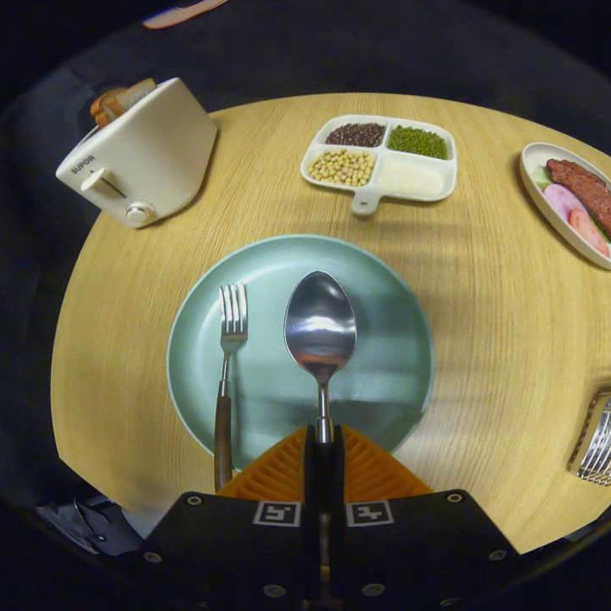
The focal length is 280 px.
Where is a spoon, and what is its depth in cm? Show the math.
Location: (320, 319)
Endpoints: (294, 359), (352, 355)
Span in pixels = √((352 - 294)² + (359 - 355)²) = 58 px
True span ≈ 3.3 cm
Depth = focal length × true span / span in pixels = 280 × 3.3 / 58 = 15.9 cm
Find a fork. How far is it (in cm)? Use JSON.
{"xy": [233, 291], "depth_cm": 23.9}
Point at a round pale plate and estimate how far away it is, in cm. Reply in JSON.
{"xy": [380, 389], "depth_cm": 20.3}
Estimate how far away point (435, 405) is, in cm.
20.2
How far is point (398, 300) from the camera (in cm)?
20.4
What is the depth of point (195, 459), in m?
0.224
